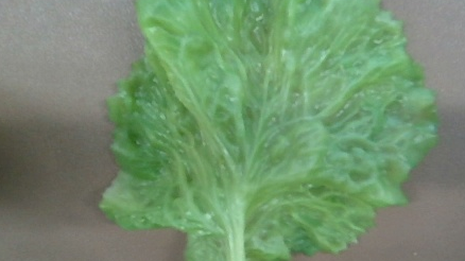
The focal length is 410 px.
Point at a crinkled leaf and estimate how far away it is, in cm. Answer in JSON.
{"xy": [262, 131], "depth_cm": 13.7}
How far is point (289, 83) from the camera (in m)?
0.136
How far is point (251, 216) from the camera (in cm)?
14.4
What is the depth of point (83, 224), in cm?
16.9
